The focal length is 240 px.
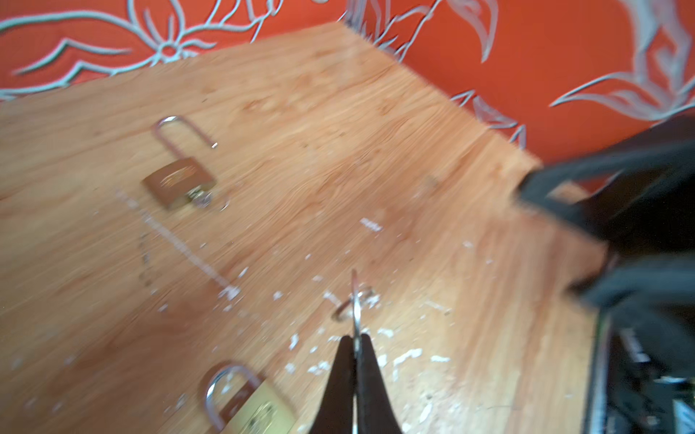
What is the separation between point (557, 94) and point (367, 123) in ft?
1.283

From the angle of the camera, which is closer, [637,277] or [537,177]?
[637,277]

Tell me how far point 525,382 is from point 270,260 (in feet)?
0.989

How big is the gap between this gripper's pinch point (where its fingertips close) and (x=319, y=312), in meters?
0.170

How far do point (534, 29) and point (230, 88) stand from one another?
0.562 meters

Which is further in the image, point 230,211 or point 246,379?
point 230,211

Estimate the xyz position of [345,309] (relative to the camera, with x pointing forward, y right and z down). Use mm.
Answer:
(260, -8, 101)

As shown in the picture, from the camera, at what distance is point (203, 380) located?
8.08 inches

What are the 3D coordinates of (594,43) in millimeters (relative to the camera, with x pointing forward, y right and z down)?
(418, 415, -265)

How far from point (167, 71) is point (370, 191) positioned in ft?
1.206

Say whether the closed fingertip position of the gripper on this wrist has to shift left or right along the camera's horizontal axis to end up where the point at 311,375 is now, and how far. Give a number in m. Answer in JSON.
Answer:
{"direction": "left", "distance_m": 0.038}

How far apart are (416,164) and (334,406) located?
37.8 cm

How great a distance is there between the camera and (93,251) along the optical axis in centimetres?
23.5

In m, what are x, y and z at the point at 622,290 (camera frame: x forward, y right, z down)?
(0.081, 0.089, 0.026)

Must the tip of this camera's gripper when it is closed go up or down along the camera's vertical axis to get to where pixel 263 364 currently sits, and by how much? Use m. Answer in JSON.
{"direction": "down", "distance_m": 0.081}

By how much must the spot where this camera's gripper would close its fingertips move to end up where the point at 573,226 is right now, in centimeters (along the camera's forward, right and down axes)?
(3.6, 11.8, -4.2)

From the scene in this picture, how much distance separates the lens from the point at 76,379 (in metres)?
0.189

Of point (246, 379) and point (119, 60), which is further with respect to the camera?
point (119, 60)

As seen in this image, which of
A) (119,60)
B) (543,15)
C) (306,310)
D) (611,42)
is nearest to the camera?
(306,310)

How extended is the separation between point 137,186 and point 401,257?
320 mm

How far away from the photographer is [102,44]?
351 mm

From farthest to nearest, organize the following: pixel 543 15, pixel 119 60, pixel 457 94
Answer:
pixel 457 94
pixel 543 15
pixel 119 60

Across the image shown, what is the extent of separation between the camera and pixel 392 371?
23.9cm

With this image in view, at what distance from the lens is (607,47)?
41.0cm

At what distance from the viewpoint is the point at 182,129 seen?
1.097 feet

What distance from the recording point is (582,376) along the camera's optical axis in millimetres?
280

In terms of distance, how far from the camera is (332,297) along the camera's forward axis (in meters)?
0.264
